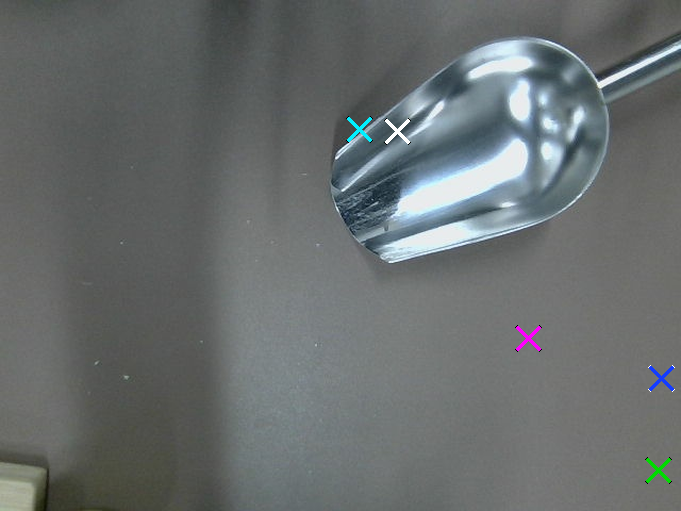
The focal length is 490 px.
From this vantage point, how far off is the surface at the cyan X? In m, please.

0.290 metres

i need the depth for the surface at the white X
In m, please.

0.270 metres

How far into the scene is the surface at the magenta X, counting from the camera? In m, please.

0.320 metres

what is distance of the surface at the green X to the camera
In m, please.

0.343 metres

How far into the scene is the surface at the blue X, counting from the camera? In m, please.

0.331 metres

